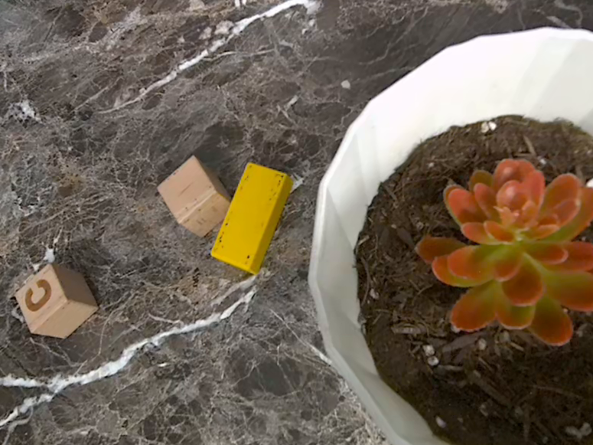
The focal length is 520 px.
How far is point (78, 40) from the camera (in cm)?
40.7
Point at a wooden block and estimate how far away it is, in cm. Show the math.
Pixel: (57, 302)
Edge pixels: (35, 274), (74, 328)
Span in the image = sqrt((74 - 35)^2 + (328 - 274)^2) = 67 px
Physical span: about 3.9 cm
Depth = focal length * physical span / span in the image = 520 * 3.9 / 67 = 30.3 cm
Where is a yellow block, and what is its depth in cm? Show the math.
Pixel: (261, 194)
Edge pixels: (233, 265), (270, 169)
Span in the image = sqrt((270 - 233)^2 + (265 - 169)^2) = 103 px
Physical span: about 5.8 cm
Depth = focal length * physical span / span in the image = 520 * 5.8 / 103 = 29.3 cm
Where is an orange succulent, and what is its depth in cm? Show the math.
Pixel: (526, 270)
Edge pixels: (482, 170), (566, 342)
Span in the image = sqrt((566 - 482)^2 + (342 - 170)^2) = 191 px
Physical span: about 6.3 cm
Depth = focal length * physical span / span in the image = 520 * 6.3 / 191 = 17.2 cm
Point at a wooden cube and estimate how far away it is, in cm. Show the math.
Pixel: (195, 197)
Edge pixels: (173, 172), (218, 224)
Span in the image = sqrt((218 - 173)^2 + (224 - 172)^2) = 69 px
Physical span: about 3.9 cm
Depth = focal length * physical span / span in the image = 520 * 3.9 / 69 = 29.4 cm
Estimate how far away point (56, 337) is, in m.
0.327
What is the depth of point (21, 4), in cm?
43.7
